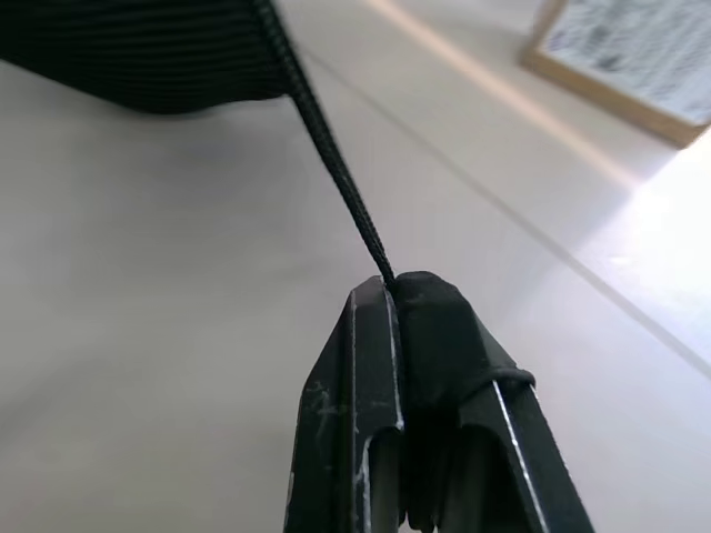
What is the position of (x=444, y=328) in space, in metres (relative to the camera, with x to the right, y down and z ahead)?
(0.014, 0.010, 0.068)

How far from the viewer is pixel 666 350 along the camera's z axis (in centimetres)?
18.3

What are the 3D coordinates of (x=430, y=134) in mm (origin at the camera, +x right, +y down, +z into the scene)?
(41, -67, 225)

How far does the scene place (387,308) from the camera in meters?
0.074

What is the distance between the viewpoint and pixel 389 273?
3.61 inches

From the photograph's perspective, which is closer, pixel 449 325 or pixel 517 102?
pixel 449 325

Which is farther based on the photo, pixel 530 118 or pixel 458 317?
pixel 530 118

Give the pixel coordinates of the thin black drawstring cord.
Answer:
(334, 166)

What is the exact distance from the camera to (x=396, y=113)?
0.225 metres

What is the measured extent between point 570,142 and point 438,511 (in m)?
0.255

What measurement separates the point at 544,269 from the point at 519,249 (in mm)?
14

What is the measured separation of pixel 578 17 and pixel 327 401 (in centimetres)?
28.8

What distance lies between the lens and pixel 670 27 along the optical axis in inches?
9.40

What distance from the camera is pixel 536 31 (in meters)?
0.272

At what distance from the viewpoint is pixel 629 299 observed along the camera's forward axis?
0.195 metres

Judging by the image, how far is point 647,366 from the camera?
0.573 ft

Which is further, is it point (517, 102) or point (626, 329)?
point (517, 102)
